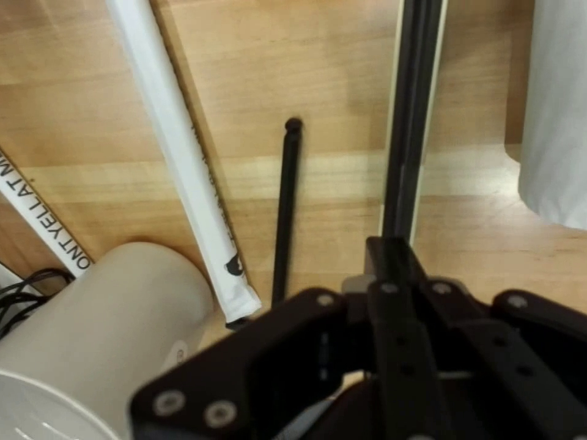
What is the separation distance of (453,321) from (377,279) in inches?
1.21

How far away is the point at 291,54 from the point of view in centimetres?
21.5

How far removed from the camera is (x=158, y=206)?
0.961 feet

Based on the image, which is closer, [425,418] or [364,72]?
[425,418]

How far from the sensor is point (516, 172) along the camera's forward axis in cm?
21.4

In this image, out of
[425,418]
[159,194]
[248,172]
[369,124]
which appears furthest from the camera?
[159,194]

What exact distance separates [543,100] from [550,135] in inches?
0.51

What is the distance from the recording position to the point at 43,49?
0.827 ft

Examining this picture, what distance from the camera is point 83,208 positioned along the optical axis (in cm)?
31.2

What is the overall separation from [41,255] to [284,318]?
0.30 metres

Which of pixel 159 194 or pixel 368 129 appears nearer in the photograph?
pixel 368 129

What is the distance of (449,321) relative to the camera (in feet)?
0.35

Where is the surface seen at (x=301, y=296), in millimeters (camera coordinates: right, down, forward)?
(2, 20, 120)

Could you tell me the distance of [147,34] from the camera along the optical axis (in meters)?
0.22

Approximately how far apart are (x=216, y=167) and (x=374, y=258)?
0.460 feet

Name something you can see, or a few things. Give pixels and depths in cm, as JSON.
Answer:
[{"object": "thin black rod", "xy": [286, 201], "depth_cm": 25.1}, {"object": "beige cylinder", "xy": [95, 330], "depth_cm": 24.1}]

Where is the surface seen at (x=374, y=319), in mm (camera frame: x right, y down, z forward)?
(19, 23, 104)

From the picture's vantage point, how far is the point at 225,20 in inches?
8.46
